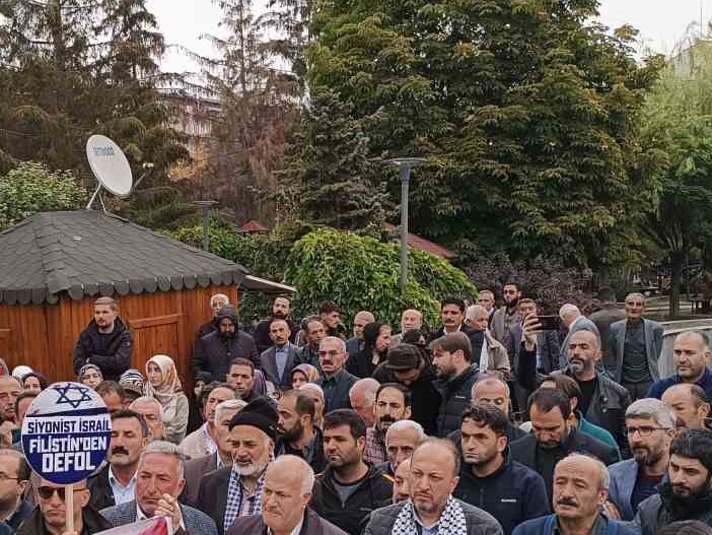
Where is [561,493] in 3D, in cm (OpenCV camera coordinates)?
(83, 93, 506)

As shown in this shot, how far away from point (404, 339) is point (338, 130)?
2129cm

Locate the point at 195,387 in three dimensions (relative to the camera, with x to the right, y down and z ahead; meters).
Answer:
(-2.04, 1.52, 15.31)

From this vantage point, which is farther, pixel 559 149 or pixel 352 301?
pixel 559 149

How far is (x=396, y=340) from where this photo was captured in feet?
34.6

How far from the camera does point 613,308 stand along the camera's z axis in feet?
39.9

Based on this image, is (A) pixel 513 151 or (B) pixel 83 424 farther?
(A) pixel 513 151

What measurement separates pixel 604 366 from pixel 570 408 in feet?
13.5

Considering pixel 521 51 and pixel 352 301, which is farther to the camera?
pixel 521 51

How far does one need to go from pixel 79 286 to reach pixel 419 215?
60.6 feet

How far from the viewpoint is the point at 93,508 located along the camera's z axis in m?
5.99

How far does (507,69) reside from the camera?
33.3 metres

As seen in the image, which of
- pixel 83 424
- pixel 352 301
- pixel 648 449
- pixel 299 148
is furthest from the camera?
pixel 299 148

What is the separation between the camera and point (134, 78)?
139 feet

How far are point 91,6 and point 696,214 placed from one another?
69.2ft

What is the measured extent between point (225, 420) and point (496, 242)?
26649 millimetres

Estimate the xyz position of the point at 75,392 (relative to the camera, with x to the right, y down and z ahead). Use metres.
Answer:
(-1.20, 0.53, 5.12)

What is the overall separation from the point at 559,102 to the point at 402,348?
2440 cm

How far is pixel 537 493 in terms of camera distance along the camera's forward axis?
19.4 feet

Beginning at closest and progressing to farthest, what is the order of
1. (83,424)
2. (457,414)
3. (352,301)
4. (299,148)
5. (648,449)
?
(83,424)
(648,449)
(457,414)
(352,301)
(299,148)

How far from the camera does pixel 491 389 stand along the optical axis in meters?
7.24

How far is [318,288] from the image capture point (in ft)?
73.6

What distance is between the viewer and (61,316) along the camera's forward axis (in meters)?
15.0
